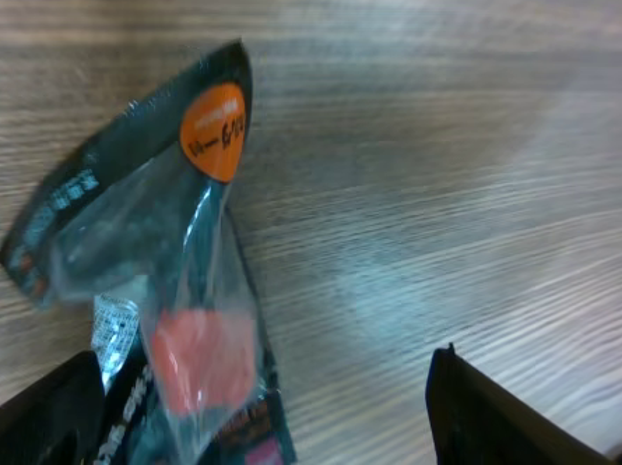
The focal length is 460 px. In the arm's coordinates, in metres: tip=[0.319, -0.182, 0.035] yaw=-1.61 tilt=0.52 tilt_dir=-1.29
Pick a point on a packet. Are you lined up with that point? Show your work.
Packet: pixel (119, 242)
Where the gripper would land: (188, 286)
Offset right in the image ≈ -0.020 m
Offset up in the image ≈ 0.020 m
Image right, in the arm's axes = (cos(yaw), sin(yaw)) = (cos(-1.61), sin(-1.61)) = (-0.039, -0.999)
Image up, in the arm's axes = (-sin(yaw), cos(yaw)) = (0.999, -0.039)
Move = offset right · image right + offset up · image up = -0.020 · (-0.039, -0.999) + 0.020 · (0.999, -0.039) = (0.021, 0.019) m
New position = tip + move = (0.319, -0.182) + (0.021, 0.019) = (0.340, -0.163) m
Distance to move = √(0.021² + 0.019²) = 0.028 m
Lined up (within 0.02 m)? 0.028 ≥ 0.02, so no
